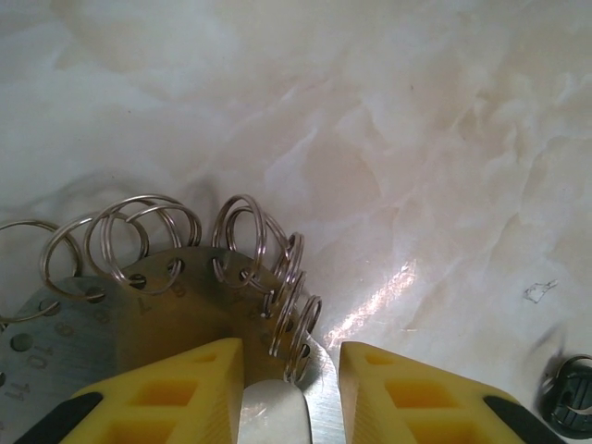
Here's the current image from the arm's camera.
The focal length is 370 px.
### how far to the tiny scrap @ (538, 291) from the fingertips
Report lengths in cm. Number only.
9.8

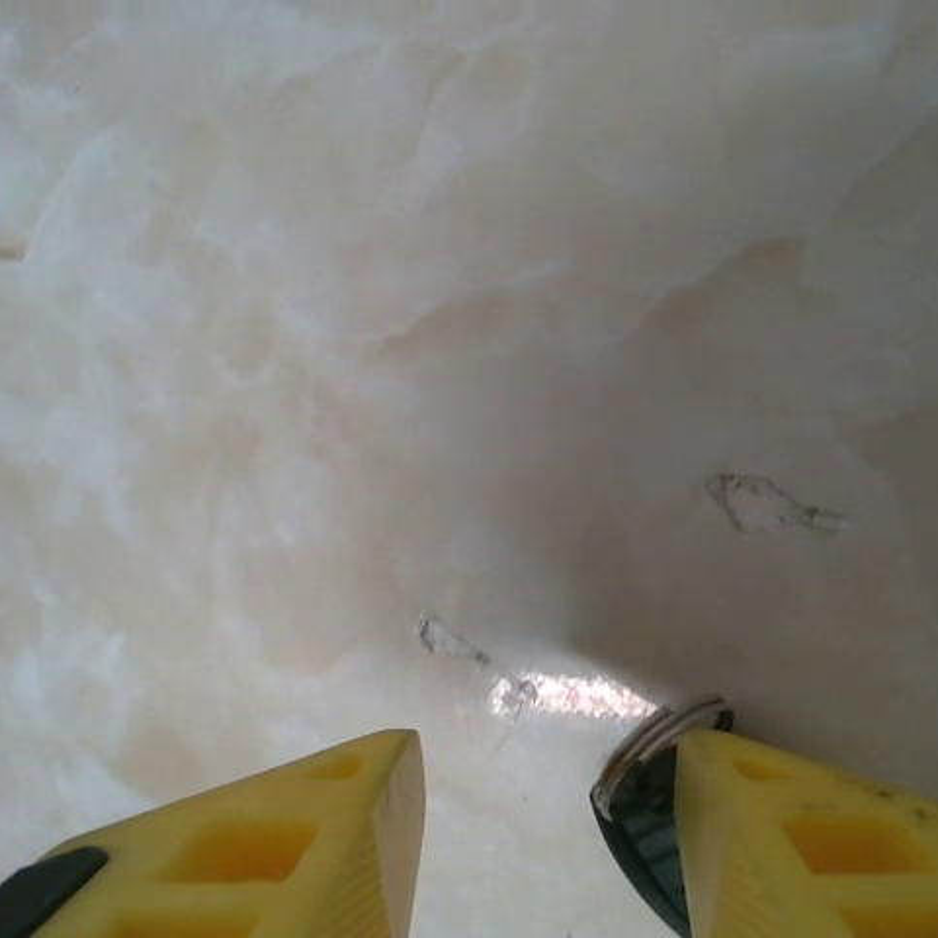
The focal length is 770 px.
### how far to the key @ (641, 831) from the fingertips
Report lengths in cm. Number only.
2.0

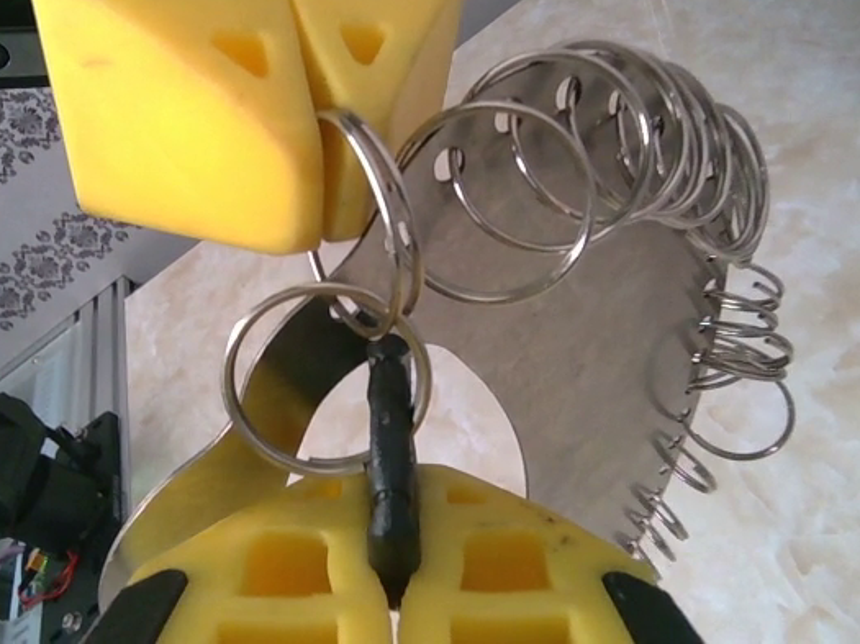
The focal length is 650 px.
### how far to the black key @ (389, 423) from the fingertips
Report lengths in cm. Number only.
2.3

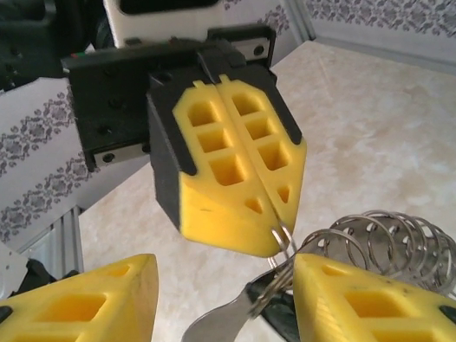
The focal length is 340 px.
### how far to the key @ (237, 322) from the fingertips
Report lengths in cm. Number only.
4.2

